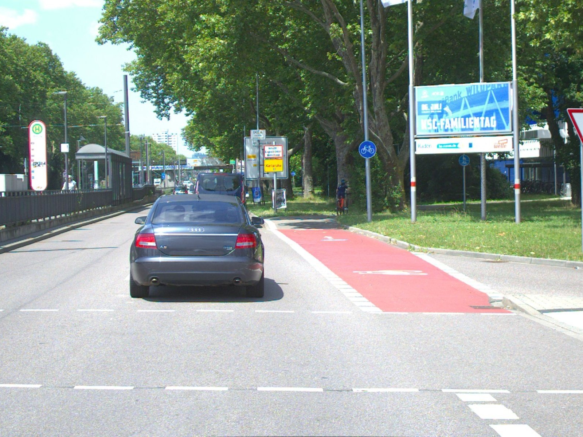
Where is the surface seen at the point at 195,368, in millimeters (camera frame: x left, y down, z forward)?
(798, 1242, 10395)

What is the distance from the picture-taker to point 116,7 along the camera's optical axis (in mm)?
67337

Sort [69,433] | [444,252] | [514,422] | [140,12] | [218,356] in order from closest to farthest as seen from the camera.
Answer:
[69,433] → [514,422] → [218,356] → [444,252] → [140,12]

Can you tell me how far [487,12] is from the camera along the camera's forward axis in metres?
50.1

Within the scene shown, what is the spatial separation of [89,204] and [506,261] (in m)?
26.1

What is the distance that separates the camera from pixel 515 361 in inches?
435

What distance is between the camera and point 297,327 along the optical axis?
13.6 meters

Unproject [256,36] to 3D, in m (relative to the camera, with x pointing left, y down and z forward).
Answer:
(1.34, -6.96, 48.11)

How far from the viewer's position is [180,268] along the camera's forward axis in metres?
15.9

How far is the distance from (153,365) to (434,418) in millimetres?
3089

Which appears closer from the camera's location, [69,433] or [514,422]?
[69,433]

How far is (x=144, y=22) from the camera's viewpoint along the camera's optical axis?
65.5m

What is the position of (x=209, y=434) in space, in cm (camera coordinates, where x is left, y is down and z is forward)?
(50, 131, 765)

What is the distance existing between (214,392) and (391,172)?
4024 centimetres

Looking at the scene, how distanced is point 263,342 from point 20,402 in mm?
3806

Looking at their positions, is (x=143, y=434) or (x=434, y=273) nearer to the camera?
(x=143, y=434)

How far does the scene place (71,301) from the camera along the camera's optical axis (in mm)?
16318

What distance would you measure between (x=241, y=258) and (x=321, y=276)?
16.9 feet

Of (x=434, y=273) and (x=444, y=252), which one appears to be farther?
(x=444, y=252)

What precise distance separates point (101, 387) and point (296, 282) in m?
10.4

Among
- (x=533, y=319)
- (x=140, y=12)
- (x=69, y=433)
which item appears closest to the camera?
(x=69, y=433)

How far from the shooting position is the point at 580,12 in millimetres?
30090

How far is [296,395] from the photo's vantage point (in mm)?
9135
